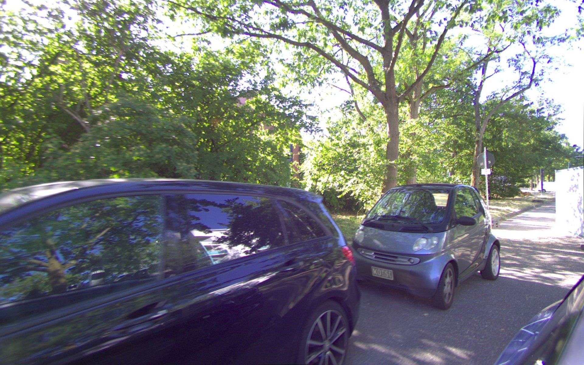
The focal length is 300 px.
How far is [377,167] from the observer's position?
10.0 metres

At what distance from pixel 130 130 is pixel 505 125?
25409 millimetres

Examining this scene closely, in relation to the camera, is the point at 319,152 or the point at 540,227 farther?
the point at 540,227

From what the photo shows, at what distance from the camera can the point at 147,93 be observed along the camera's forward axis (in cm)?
427

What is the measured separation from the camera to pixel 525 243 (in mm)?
7732

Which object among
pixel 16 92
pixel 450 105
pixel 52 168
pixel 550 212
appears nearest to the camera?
pixel 52 168

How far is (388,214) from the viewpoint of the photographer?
14.7 ft

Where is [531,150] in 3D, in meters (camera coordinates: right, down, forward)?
(22.15, -2.54, 27.44)

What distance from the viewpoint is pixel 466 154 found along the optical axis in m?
26.6

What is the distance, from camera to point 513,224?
11.6 metres

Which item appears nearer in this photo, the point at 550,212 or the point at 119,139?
the point at 119,139

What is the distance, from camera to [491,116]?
876 inches

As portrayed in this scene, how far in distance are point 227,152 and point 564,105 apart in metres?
37.4

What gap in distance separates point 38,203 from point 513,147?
29.7 meters

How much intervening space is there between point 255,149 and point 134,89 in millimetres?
3618

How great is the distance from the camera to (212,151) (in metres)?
7.74

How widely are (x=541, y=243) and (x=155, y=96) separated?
373 inches

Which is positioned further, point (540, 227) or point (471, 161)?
point (471, 161)

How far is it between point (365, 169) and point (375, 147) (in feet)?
4.27

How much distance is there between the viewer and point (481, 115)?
19126 millimetres

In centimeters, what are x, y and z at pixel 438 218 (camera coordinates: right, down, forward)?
(204, 52, 411)

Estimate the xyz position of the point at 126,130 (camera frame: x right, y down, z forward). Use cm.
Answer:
(-216, -62, 403)

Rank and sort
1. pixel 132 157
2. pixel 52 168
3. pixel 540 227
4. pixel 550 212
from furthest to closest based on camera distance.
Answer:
pixel 550 212, pixel 540 227, pixel 132 157, pixel 52 168
